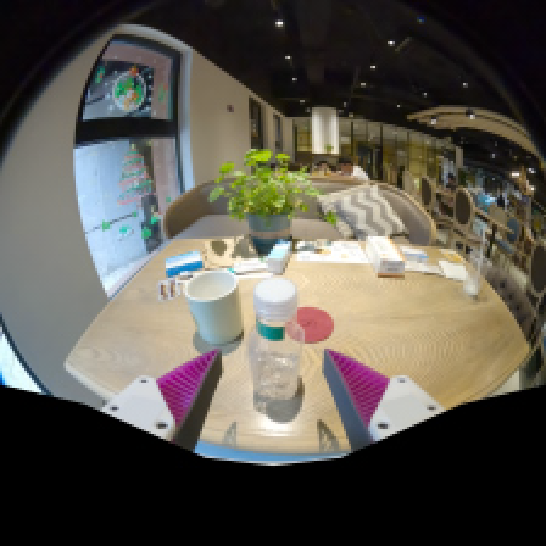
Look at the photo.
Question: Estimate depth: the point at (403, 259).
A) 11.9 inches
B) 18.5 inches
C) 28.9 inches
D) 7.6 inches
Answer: B

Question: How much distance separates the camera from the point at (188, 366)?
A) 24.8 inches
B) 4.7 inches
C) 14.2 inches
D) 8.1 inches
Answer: B

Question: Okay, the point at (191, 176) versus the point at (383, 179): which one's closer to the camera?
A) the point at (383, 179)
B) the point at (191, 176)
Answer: B

